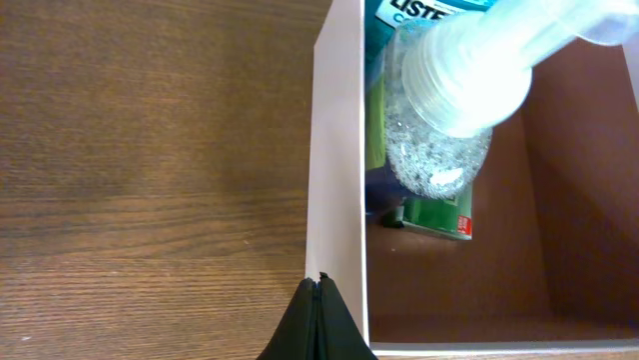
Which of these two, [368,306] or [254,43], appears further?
[254,43]

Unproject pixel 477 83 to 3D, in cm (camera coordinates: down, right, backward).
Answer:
(-3.2, 5.1, -10.4)

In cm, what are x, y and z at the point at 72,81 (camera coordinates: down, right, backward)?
(-6.0, -15.0, -19.4)

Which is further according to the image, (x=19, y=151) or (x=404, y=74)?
(x=19, y=151)

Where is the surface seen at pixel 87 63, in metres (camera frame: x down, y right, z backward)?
(-0.073, -0.144, -0.199)

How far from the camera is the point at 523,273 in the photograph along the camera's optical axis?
241mm

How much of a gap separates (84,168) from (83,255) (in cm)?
4.9

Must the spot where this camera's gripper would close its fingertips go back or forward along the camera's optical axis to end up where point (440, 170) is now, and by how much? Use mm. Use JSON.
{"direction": "forward", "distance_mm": 38}

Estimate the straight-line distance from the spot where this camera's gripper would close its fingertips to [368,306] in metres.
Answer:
0.12

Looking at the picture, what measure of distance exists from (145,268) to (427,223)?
168 millimetres

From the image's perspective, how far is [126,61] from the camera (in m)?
0.20

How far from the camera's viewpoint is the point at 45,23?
0.20 meters

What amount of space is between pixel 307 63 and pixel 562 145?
20.3 cm

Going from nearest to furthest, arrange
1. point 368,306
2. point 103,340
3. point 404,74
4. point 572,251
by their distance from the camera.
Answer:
point 404,74
point 103,340
point 368,306
point 572,251

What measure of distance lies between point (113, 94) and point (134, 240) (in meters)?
0.09

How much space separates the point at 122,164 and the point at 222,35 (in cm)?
11.1

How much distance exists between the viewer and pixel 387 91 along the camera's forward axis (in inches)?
5.20

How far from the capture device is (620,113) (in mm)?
209

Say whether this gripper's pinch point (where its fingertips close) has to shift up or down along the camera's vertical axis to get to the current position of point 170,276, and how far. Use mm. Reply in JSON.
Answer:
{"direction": "down", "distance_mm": 20}

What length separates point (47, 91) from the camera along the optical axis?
0.19 meters

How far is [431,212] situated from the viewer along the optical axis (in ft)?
0.67

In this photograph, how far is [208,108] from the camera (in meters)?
0.21

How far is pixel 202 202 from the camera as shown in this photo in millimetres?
196

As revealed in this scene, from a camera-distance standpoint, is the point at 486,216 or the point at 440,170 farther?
the point at 486,216

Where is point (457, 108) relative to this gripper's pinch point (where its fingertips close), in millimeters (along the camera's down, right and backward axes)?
(-59, 48, -15)

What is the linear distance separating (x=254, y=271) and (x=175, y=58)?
14.8 cm

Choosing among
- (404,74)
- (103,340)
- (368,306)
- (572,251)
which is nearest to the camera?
(404,74)
